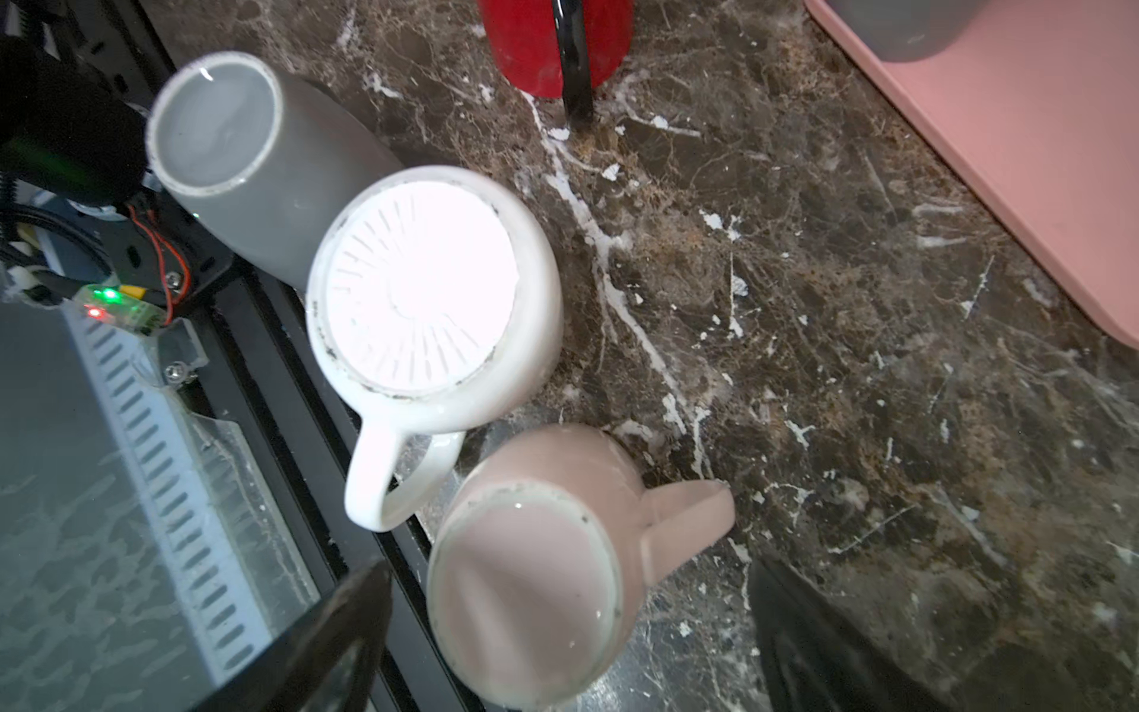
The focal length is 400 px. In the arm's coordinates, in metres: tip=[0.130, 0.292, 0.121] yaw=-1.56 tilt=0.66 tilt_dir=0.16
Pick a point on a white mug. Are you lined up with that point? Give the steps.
White mug: at (433, 300)
Going straight down, the gripper lands at: (569, 568)
Gap right in the picture ≈ -0.048 m
Gap up in the picture ≈ 0.074 m
Picture right, in the arm's axes = (cos(yaw), sin(yaw)) = (cos(-1.56), sin(-1.56)) = (0.011, -1.000)
Picture up, in the arm's axes = (-sin(yaw), cos(yaw)) = (1.000, 0.011)
Move = gap right · picture right + gap up · picture up = -0.048 · (0.011, -1.000) + 0.074 · (1.000, 0.011) = (0.073, 0.049) m
New position = tip + move = (0.130, 0.292) + (0.073, 0.049) = (0.203, 0.341) m
Distance to move = √(0.073² + 0.049²) = 0.088 m
Lined up (within 0.02 m)? 0.088 ≥ 0.02, so no
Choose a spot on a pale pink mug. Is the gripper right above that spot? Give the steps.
Pale pink mug: at (555, 542)
Going straight down, the gripper lands at: (569, 568)
Gap right in the picture ≈ -0.004 m
Gap up in the picture ≈ 0.005 m
Picture right, in the arm's axes = (cos(yaw), sin(yaw)) = (cos(-1.56), sin(-1.56)) = (0.011, -1.000)
Picture up, in the arm's axes = (-sin(yaw), cos(yaw)) = (1.000, 0.011)
Move = gap right · picture right + gap up · picture up = -0.004 · (0.011, -1.000) + 0.005 · (1.000, 0.011) = (0.005, 0.004) m
New position = tip + move = (0.130, 0.292) + (0.005, 0.004) = (0.135, 0.296) m
Distance to move = √(0.005² + 0.004²) = 0.006 m
Lined up (within 0.02 m)? 0.006 < 0.02, so yes
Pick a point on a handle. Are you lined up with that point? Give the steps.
Handle: at (690, 508)
Going straight down, the gripper lands at: (569, 568)
Gap right in the picture ≈ 0.038 m
Gap up in the picture ≈ 0.007 m
Picture right, in the arm's axes = (cos(yaw), sin(yaw)) = (cos(-1.56), sin(-1.56)) = (0.011, -1.000)
Picture up, in the arm's axes = (-sin(yaw), cos(yaw)) = (1.000, 0.011)
Move = gap right · picture right + gap up · picture up = 0.038 · (0.011, -1.000) + 0.007 · (1.000, 0.011) = (0.007, -0.038) m
New position = tip + move = (0.130, 0.292) + (0.007, -0.038) = (0.137, 0.254) m
Distance to move = √(0.007² + (-0.038)²) = 0.039 m
Lined up (within 0.02 m)? 0.039 ≥ 0.02, so no
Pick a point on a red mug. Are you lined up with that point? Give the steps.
Red mug: at (559, 43)
Going straight down, the gripper lands at: (569, 568)
Gap right in the picture ≈ -0.009 m
Gap up in the picture ≈ 0.194 m
Picture right, in the arm's axes = (cos(yaw), sin(yaw)) = (cos(-1.56), sin(-1.56)) = (0.011, -1.000)
Picture up, in the arm's axes = (-sin(yaw), cos(yaw)) = (1.000, 0.011)
Move = gap right · picture right + gap up · picture up = -0.009 · (0.011, -1.000) + 0.194 · (1.000, 0.011) = (0.194, 0.011) m
New position = tip + move = (0.130, 0.292) + (0.194, 0.011) = (0.324, 0.303) m
Distance to move = √(0.194² + 0.011²) = 0.194 m
Lined up (within 0.02 m)? 0.194 ≥ 0.02, so no
